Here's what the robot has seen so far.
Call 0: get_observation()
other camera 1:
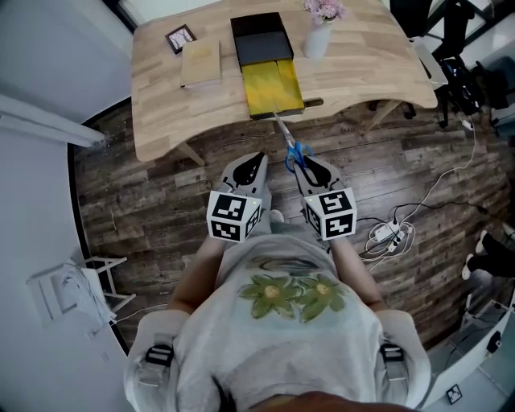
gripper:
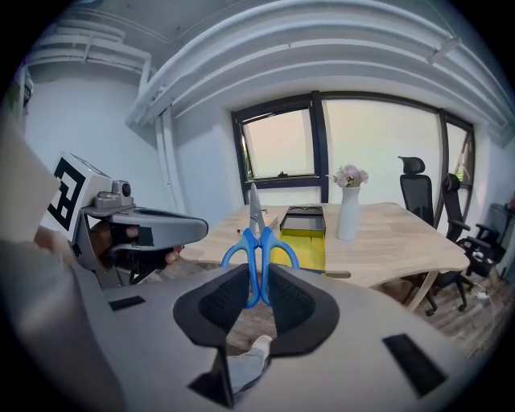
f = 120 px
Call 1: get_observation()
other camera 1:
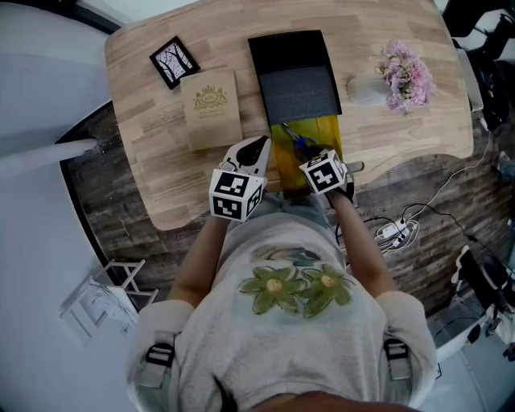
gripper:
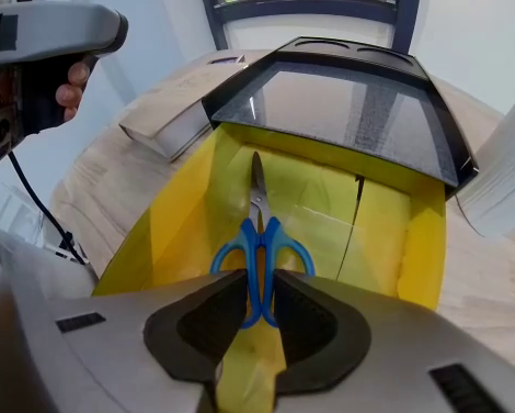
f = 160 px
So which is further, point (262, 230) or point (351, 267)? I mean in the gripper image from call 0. point (351, 267)
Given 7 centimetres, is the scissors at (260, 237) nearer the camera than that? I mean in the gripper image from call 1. no
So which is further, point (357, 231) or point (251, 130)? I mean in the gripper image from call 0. point (251, 130)
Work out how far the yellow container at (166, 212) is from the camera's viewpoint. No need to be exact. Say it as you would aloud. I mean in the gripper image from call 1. thirteen centimetres
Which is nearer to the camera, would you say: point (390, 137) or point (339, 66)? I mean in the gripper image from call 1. point (390, 137)
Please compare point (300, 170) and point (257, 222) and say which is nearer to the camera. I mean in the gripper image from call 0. point (257, 222)
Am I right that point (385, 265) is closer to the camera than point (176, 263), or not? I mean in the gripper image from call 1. yes
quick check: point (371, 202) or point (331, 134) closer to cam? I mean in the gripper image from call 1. point (331, 134)
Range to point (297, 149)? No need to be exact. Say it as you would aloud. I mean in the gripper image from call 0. one hundred thirty centimetres
